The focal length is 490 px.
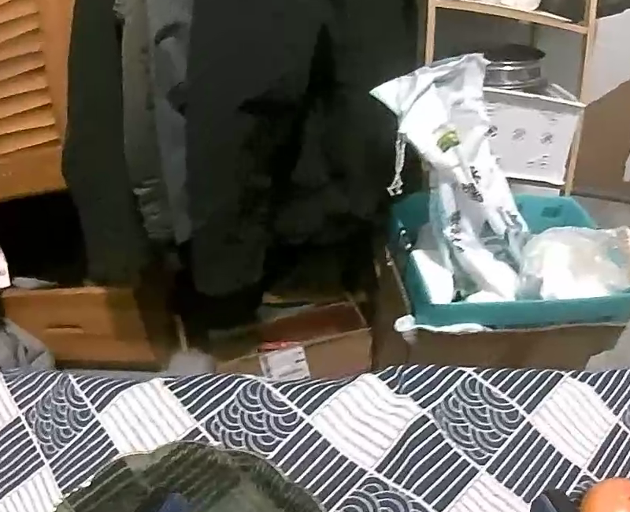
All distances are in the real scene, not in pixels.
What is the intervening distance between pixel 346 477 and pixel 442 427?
9.8 cm

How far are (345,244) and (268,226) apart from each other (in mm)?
135

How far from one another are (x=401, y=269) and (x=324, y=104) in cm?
25.5

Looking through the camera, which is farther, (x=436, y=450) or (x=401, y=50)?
(x=401, y=50)

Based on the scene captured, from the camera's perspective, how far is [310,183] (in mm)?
701

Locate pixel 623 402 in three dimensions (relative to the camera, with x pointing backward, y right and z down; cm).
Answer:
(-40.4, 31.5, 13.7)

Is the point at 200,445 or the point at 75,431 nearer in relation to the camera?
the point at 200,445

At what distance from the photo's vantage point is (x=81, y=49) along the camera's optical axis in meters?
0.558

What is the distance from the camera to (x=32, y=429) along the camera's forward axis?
41.2cm

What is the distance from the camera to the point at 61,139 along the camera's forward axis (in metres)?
0.678

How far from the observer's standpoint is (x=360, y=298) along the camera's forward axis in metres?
0.877

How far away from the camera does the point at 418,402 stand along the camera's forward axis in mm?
407

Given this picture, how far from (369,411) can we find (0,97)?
0.728 m

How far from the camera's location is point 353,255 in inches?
31.43

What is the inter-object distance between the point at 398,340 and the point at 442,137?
29.8 cm

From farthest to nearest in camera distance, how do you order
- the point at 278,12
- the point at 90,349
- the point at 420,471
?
the point at 90,349 > the point at 278,12 > the point at 420,471

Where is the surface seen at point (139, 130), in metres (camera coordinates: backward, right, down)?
(-0.588, -0.226, -0.171)

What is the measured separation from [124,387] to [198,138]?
29.8 centimetres

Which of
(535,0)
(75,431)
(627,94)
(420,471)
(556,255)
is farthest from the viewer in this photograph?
(627,94)

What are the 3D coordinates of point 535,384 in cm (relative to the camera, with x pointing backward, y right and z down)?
(-41.9, 21.2, 11.8)

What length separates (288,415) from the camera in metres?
0.407

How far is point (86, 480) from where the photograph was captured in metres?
0.360

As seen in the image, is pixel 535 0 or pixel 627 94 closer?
pixel 535 0
